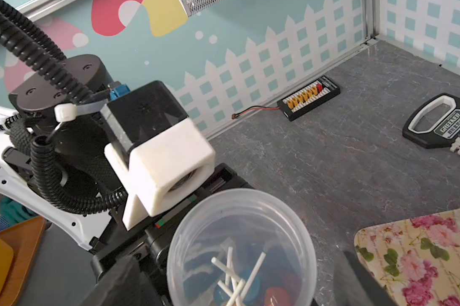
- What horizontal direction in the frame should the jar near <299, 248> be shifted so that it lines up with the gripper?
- left
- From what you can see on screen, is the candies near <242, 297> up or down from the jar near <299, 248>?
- down
